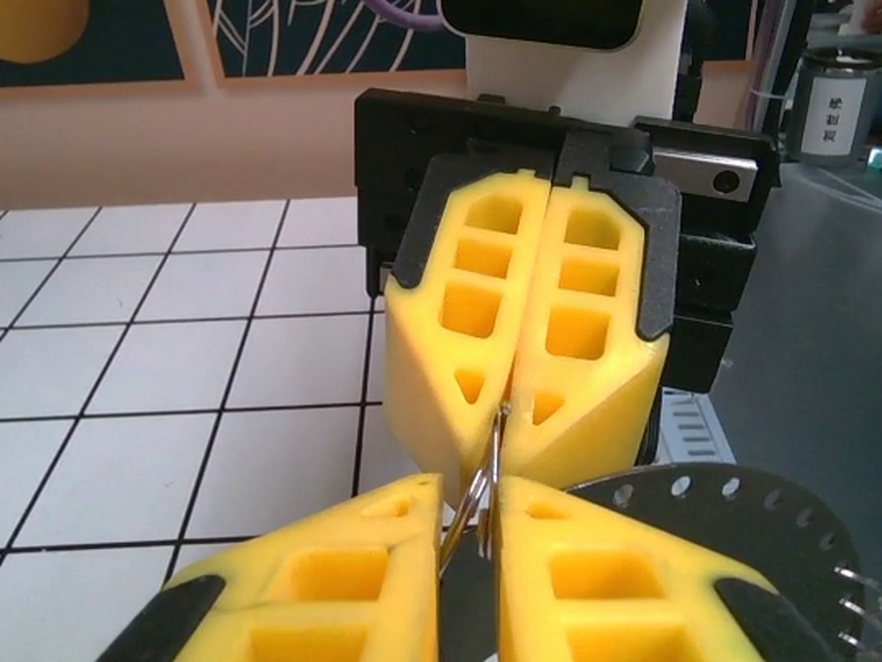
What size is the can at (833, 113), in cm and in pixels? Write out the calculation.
True span: about 11.8 cm
Endpoints: (822, 165), (847, 51)
Span in the image = sqrt((847 - 822)^2 + (165 - 51)^2) = 117 px
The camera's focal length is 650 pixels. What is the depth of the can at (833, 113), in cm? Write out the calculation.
Depth = focal length * true span / span in the image = 650 * 11.8 / 117 = 65.6 cm
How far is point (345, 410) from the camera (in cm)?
45.1
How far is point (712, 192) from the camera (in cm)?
15.5
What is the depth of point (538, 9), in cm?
13.3
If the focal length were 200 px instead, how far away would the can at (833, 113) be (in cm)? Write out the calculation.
Depth = focal length * true span / span in the image = 200 * 11.8 / 117 = 20.2 cm
